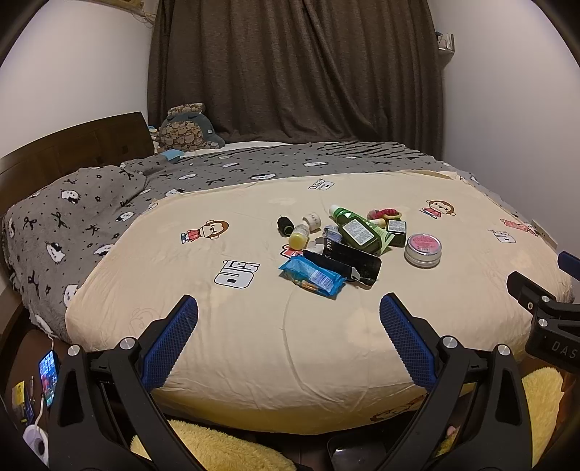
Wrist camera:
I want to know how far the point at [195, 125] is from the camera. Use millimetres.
1494 millimetres, roughly.
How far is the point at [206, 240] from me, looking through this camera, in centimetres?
Maybe 46.5 centimetres.
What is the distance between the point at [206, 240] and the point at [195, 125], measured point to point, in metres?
1.456 metres or so.
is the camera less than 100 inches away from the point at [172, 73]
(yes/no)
Yes.
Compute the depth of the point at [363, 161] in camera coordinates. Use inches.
That's 34.8 inches.
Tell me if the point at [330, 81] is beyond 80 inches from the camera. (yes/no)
No.
